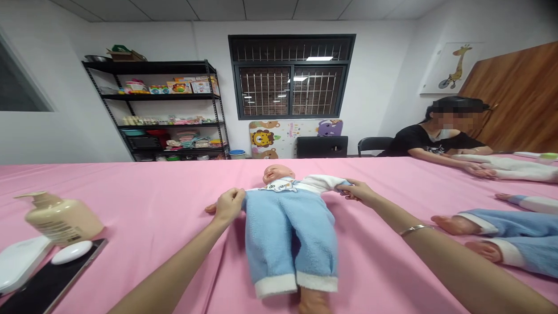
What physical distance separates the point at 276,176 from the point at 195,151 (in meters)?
2.235

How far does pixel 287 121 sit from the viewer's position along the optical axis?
2301mm

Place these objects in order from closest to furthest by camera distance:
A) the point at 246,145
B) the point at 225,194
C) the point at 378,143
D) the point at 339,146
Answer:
the point at 225,194 → the point at 378,143 → the point at 246,145 → the point at 339,146

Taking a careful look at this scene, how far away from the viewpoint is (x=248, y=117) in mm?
2294

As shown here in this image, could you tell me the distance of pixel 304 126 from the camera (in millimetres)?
2416

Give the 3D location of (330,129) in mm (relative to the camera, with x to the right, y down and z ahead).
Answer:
(869, -619, 2535)

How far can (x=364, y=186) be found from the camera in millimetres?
401

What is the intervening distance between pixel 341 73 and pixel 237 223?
9.013ft

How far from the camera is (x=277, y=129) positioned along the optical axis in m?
2.278

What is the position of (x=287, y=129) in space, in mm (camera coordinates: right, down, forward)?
(130, -583, 2338)

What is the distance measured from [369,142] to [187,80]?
7.771ft

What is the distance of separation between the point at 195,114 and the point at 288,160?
197.9cm

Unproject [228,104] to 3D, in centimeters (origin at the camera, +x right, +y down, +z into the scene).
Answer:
(-76.8, -106.5, 211.9)

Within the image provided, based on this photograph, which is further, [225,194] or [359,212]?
[359,212]

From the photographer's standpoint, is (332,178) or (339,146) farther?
(339,146)

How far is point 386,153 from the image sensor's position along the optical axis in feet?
4.622

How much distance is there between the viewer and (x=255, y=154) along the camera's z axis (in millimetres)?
2461

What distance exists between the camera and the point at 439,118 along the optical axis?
104.1cm

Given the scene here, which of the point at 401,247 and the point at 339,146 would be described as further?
the point at 339,146

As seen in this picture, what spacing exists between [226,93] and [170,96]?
767mm

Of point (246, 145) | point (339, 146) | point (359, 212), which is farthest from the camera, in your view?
point (339, 146)

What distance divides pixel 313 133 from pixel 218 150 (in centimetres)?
161.1

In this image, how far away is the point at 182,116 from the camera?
6.871 feet
